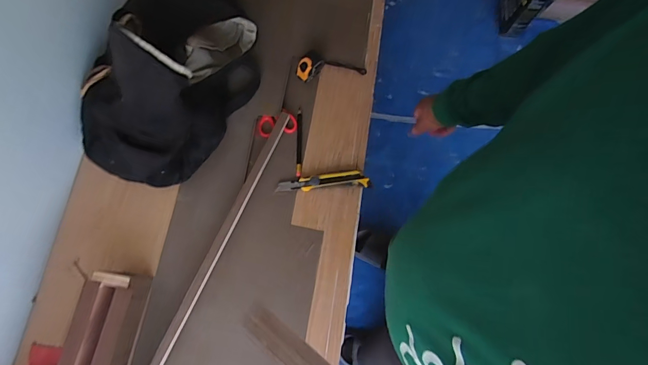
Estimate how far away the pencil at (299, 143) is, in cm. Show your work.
Edges: (299, 108), (298, 178)
Actual size across the view ≈ 15.4 cm
Size in pixels = sqrt((299 - 298)^2 + (178 - 108)^2) = 70 px
Focal length ≈ 370 px
Distance from the camera = focal length * actual size / size in pixels = 370 * 15.4 / 70 = 81.4 cm
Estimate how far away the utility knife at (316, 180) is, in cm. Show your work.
Edges: (278, 183), (369, 179)
Actual size across the view ≈ 19.3 cm
Size in pixels = sqrt((369 - 278)^2 + (183 - 179)^2) = 91 px
Distance from the camera = focal length * actual size / size in pixels = 370 * 19.3 / 91 = 78.5 cm
